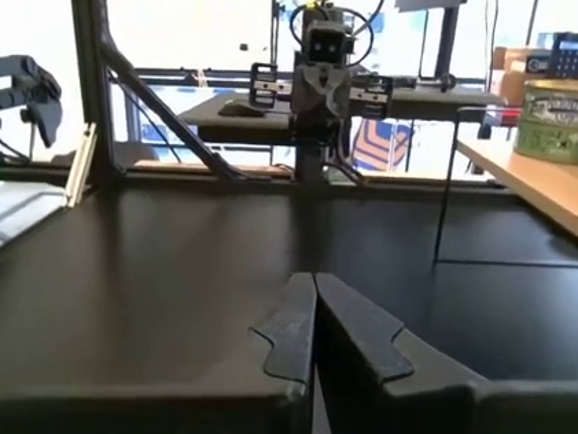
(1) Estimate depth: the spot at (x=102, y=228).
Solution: 1.9 feet
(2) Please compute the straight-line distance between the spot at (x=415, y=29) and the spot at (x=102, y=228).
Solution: 9.8 feet
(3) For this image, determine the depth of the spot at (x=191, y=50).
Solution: 10.8 feet
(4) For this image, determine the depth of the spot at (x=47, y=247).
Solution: 1.7 feet
